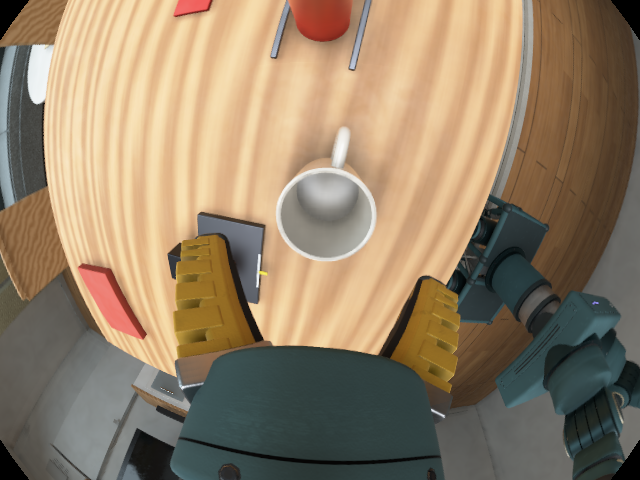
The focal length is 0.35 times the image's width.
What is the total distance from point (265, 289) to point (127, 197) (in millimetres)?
289

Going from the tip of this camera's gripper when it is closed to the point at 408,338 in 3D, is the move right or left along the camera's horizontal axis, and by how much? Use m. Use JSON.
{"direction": "right", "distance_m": 0.031}

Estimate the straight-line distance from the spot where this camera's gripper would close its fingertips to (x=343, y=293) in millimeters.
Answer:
237

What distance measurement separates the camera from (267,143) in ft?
0.810

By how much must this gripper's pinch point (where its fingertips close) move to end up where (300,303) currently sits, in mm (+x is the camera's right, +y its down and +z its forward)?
(-32, 80, 241)

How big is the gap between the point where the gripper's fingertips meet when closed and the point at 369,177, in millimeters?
184

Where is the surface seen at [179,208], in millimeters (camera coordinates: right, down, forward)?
(-207, -46, 289)

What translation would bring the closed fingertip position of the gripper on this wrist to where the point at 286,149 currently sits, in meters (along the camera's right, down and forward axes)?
(-0.040, -0.129, 0.134)

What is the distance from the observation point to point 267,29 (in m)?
0.179

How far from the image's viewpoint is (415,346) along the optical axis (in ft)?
0.221

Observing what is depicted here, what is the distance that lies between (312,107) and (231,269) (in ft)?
0.702

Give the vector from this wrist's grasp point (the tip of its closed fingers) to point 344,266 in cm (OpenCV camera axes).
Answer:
(3.4, 1.5, 20.4)

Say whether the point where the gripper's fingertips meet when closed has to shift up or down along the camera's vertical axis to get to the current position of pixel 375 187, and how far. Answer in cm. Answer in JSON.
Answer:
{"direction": "up", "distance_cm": 8.7}

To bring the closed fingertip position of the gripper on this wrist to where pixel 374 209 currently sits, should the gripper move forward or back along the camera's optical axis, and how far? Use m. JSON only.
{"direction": "forward", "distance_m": 0.068}

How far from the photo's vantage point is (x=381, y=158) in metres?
0.249

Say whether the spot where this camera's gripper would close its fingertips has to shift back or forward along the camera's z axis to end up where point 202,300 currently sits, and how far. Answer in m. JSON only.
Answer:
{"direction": "back", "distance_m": 0.049}

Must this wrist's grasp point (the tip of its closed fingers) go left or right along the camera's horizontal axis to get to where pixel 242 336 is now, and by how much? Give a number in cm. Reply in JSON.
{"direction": "left", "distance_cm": 2.3}

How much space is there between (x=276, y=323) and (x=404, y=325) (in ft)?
1.128

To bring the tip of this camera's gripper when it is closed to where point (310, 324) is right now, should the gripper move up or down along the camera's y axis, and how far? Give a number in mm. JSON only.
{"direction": "down", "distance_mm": 125}

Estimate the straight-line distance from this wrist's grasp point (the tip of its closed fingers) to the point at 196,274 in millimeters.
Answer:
63
